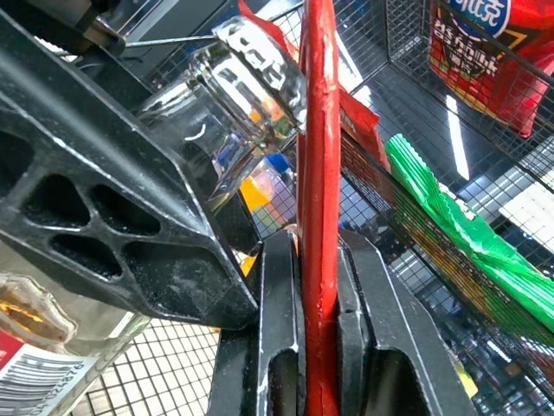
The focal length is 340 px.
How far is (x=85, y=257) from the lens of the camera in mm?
61

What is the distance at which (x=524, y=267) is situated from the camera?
0.161 metres

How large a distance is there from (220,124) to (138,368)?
0.215m

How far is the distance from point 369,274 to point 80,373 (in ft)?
0.279

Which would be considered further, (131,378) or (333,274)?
(131,378)

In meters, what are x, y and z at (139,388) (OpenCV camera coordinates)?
(-0.088, 0.119, 0.223)

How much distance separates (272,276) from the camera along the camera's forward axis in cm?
7.1

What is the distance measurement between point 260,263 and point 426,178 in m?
0.143

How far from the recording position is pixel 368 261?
73mm

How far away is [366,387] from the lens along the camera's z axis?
0.193ft

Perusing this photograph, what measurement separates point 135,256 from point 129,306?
10mm

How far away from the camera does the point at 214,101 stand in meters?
0.083

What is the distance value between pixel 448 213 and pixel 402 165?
36 mm

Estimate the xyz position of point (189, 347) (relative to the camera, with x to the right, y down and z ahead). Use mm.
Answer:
(-73, 123, 299)

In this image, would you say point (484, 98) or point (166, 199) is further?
point (484, 98)

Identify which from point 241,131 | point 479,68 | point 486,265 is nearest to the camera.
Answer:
point 241,131

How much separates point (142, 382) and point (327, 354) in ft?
0.701

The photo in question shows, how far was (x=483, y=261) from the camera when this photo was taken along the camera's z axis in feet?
0.549

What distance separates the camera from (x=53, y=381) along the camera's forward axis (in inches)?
3.56

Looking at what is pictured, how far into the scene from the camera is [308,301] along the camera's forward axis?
62 millimetres

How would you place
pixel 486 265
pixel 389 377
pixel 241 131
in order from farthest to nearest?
pixel 486 265 → pixel 241 131 → pixel 389 377

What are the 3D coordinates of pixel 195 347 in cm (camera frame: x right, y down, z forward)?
(-7.0, 12.6, 30.6)
